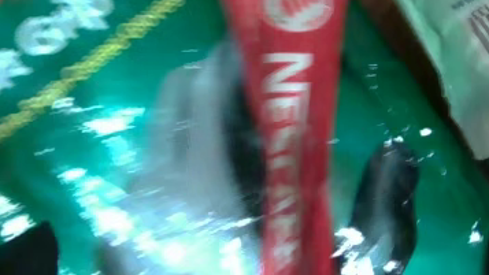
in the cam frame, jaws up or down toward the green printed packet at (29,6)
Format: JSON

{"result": "up"}

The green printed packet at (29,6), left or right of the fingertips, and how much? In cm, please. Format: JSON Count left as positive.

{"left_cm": 6.2}

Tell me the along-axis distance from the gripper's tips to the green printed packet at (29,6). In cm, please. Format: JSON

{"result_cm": 4.0}

